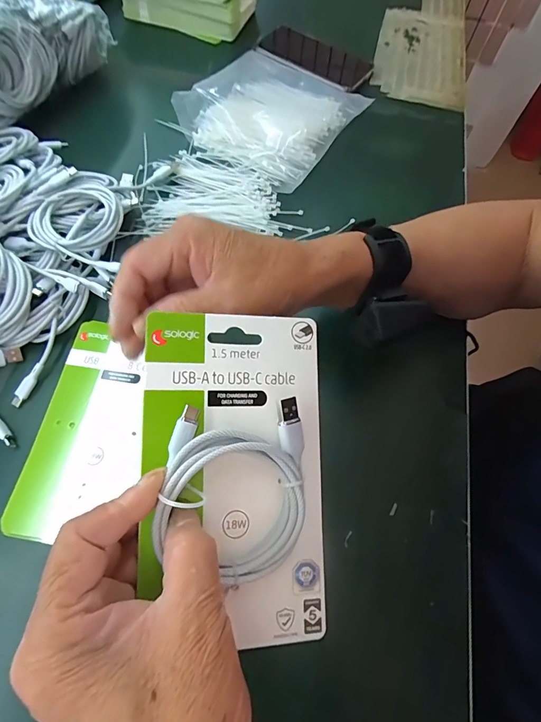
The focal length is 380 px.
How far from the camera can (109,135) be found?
1.909 feet

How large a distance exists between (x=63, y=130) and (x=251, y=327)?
553 mm

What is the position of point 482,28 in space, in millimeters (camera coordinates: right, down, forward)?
(589, -927, 1059)

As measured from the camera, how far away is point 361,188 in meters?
0.49

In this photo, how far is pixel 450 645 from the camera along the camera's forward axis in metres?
0.26

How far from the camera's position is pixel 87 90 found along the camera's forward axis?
531 mm

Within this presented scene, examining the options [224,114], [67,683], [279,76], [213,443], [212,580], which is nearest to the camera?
[67,683]

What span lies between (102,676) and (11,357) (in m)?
0.28

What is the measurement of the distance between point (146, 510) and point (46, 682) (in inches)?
2.57

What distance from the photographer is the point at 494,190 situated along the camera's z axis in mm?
1523

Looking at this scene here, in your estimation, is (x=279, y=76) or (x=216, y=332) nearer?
(x=216, y=332)

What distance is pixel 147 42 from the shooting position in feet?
1.89

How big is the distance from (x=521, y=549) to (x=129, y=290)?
33.1 centimetres

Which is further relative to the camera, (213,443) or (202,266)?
(202,266)

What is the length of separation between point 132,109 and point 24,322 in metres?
0.40

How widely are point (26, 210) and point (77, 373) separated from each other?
0.17 metres

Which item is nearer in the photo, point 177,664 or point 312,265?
point 177,664

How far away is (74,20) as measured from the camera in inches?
16.49

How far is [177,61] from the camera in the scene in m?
0.59

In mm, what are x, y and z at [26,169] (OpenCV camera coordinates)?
(-243, -190, 379)

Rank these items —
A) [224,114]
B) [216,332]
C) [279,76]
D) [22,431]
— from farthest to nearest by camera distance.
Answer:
[279,76] > [224,114] > [22,431] > [216,332]

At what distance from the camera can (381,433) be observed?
373mm

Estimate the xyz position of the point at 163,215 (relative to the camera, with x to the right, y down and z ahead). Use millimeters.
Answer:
(-113, -154, 402)
